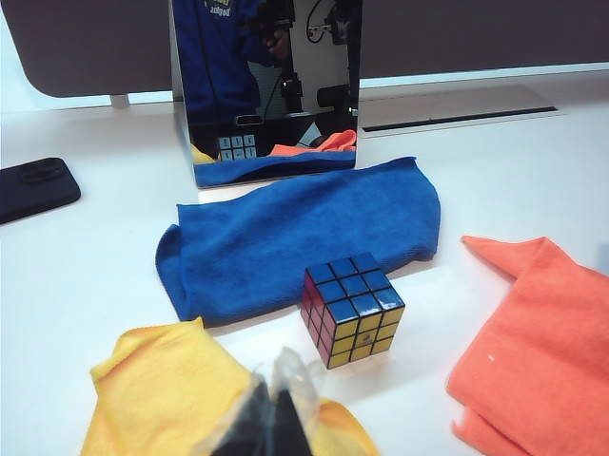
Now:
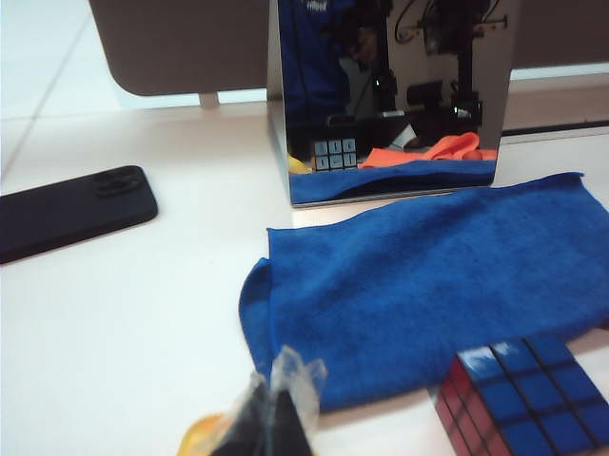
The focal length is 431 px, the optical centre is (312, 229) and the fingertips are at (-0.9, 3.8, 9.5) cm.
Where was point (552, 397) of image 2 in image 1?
[361, 287]
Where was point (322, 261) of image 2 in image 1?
[221, 226]
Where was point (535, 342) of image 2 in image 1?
[357, 259]
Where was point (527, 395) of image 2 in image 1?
[346, 287]
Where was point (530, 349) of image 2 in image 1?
[353, 263]
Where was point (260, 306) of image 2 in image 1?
[173, 259]
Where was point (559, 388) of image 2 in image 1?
[366, 282]
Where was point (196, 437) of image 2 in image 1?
[128, 338]
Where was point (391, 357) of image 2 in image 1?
[271, 285]
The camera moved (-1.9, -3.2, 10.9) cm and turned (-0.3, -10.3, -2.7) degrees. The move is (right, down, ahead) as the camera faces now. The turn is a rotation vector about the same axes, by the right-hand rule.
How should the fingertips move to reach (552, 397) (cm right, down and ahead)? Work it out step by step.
Match in image 1: (361, 287)
Lens distortion: small
Without the rotation = (361, 287) rotated by (0.3, 10.3, 2.7) degrees = (439, 291)
Disparity in x = 439 - 552 = -113 px
Pixels from centre = 439 - 312 = 127 px
Depth = (focal length × move right - pixels from centre × move ahead) / disparity = (431 × (-1.9) - 127 × 10.9) / (-113) = (-818.9 - 1384.3) / (-113) = -2203.2 / (-113) = 19.5 cm
Right of the camera = (x - centre x) × depth / focal length = (552 - 312) × 19.5 / 431 = 10.9 cm
Down from the camera = (y - centre y) × depth / focal length = (397 - 229) × 19.5 / 431 = 7.6 cm
Offset = (right, down, depth) - fingertips = (10.9, 7.6, 19.5) - (-0.9, 3.8, 9.5) = (11.8, 3.8, 10.0) cm
Is that point where the fingertips would close? no
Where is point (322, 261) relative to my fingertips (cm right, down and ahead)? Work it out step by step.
Match in image 1: (221, 226)
Lens distortion: small
Without the rotation = (221, 226) rotated by (0.3, 10.3, 2.7) degrees = (300, 221)
Disparity in y = 221 - 261 = -40 px
Pixels from centre = 221 - 229 = -8 px
Depth = (focal length × move down - pixels from centre × move ahead) / disparity = (431 × (-3.2) - (-8) × 10.9) / (-40) = (-1379.2 - (-87.2)) / (-40) = -1292 / (-40) = 32.3 cm
Right of the camera = (x - centre x) × depth / focal length = (322 - 312) × 32.3 / 431 = 0.7 cm
Down from the camera = (y - centre y) × depth / focal length = (261 - 229) × 32.3 / 431 = 2.4 cm
Offset = (right, down, depth) - fingertips = (0.7, 2.4, 32.3) - (-0.9, 3.8, 9.5) = (1.6, -1.4, 22.8) cm
Is that point where the fingertips would close? no
